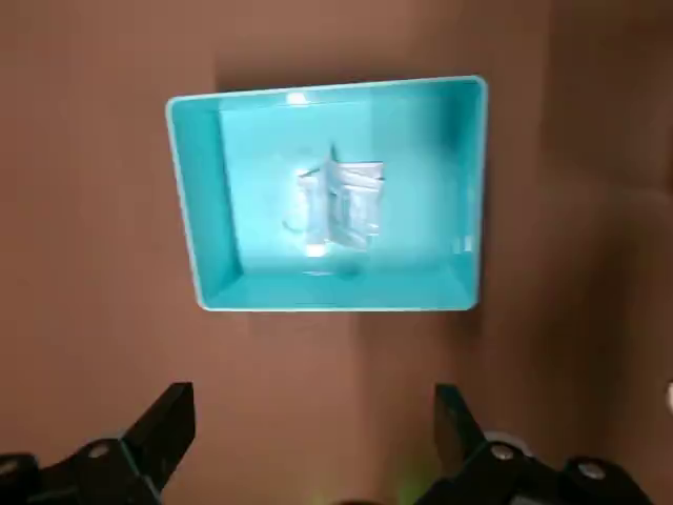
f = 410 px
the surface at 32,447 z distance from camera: 72cm
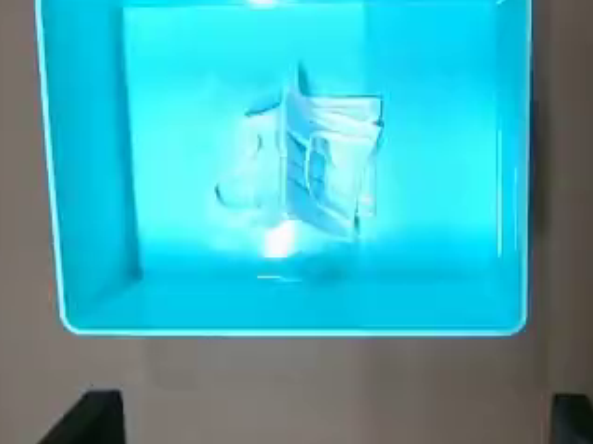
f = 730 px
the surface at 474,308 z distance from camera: 52cm
